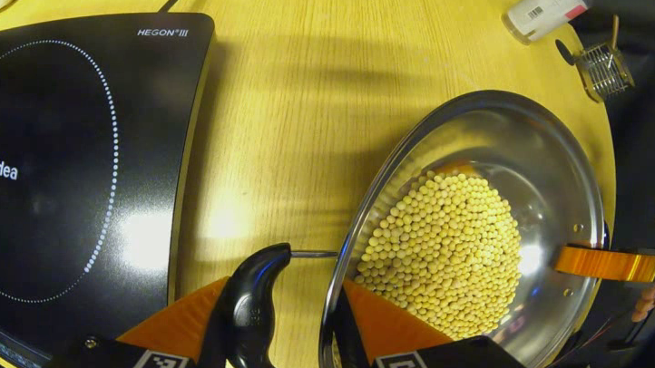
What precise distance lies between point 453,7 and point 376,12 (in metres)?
0.11

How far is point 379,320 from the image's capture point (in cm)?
10.1

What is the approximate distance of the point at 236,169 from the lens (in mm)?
174

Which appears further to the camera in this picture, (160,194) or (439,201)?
(439,201)

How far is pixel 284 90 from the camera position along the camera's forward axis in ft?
0.60

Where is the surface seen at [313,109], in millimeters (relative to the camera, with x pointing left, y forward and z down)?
(9, 188, -57)

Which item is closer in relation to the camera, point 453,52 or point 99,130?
point 99,130

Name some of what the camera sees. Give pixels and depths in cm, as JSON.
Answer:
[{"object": "black curved handle", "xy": [254, 313], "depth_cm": 10.6}]

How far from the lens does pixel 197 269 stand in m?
0.16

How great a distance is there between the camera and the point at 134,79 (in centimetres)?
12.5

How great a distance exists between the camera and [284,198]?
18.0cm

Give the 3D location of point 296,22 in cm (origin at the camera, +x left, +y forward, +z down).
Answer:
(2.0, 19.0, -14.1)

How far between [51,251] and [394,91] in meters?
0.26

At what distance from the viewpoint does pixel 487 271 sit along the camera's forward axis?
0.20 meters

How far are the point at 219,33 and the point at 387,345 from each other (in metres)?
0.23

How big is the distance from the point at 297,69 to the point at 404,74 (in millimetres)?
85

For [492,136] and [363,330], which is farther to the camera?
[492,136]

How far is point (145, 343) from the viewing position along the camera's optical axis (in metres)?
0.07
